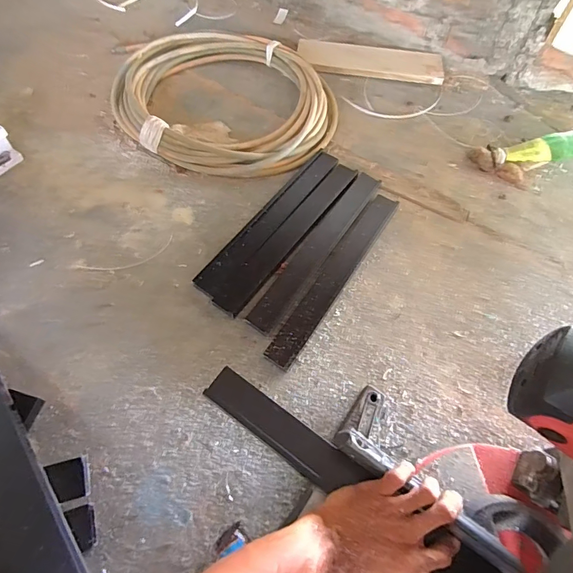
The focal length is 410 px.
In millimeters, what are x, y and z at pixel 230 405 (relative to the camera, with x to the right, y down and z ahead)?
(-67, 143, 497)

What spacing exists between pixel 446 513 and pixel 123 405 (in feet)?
1.37

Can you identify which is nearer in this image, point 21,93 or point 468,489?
point 468,489

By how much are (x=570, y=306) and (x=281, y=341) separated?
1.640 feet

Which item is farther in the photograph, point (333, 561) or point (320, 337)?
point (320, 337)

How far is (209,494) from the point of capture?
53.1 cm

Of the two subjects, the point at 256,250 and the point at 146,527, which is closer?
the point at 146,527

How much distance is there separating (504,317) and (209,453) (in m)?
0.51

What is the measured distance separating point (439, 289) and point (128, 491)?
552 millimetres

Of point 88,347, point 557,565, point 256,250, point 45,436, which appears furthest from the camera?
point 256,250

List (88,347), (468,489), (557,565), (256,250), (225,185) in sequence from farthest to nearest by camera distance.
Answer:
(225,185) > (256,250) > (88,347) > (468,489) > (557,565)

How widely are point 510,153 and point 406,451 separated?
24.35 inches

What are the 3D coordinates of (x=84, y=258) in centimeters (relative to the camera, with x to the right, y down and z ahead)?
(-33.7, -4.8, 67.4)

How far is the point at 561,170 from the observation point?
840 millimetres

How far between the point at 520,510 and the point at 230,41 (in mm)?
993

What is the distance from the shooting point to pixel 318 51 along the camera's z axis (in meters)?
0.97

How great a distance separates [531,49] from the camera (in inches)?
35.65

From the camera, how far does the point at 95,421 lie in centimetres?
55.9

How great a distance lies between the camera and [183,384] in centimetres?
59.4

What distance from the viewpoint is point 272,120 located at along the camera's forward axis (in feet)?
2.80

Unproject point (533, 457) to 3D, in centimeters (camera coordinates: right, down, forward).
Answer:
(28.3, 19.5, 47.7)

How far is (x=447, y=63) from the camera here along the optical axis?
982 millimetres

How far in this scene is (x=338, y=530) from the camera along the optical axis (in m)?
0.41
